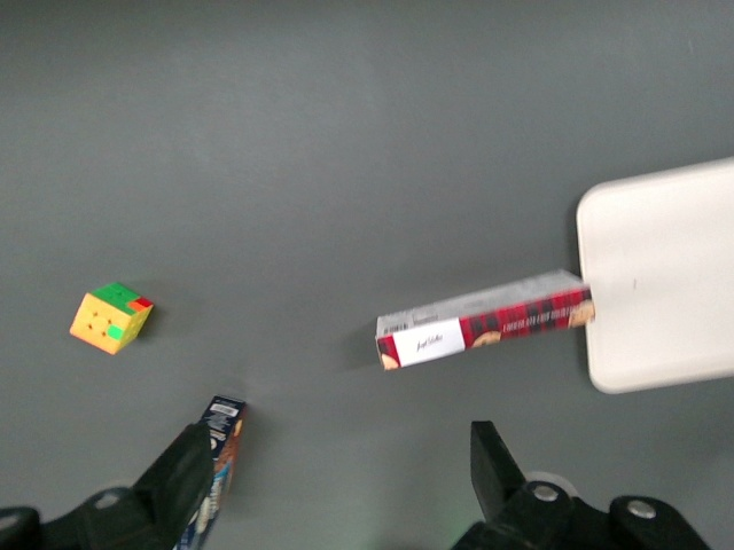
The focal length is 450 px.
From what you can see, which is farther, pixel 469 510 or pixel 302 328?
pixel 469 510

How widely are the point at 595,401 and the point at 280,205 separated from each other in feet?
1.58

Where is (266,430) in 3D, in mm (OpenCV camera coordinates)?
(-142, 204, 606)

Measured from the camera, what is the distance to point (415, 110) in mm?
508

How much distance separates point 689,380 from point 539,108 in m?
0.40

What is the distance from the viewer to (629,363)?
0.57m

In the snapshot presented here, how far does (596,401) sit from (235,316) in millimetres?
486

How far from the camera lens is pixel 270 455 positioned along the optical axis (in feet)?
2.02

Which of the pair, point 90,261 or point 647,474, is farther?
point 647,474

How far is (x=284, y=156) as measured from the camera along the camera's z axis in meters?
0.52

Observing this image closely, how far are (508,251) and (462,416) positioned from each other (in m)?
0.23

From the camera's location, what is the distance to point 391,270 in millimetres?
552

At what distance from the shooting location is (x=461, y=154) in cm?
51.8

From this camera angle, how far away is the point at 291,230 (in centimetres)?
54.3

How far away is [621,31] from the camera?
19.08 inches

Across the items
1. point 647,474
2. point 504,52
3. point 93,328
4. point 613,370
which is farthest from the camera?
point 647,474

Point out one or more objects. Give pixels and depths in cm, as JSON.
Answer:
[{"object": "dark blue snack box", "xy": [220, 440], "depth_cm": 51.9}, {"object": "colour cube", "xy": [110, 317], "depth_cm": 52.1}, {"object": "red cookie box", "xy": [487, 327], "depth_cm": 47.3}, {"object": "pale beige tray", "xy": [665, 276], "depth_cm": 54.3}]

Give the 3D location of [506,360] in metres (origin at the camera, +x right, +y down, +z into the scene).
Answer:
(0.176, 0.103, 0.576)
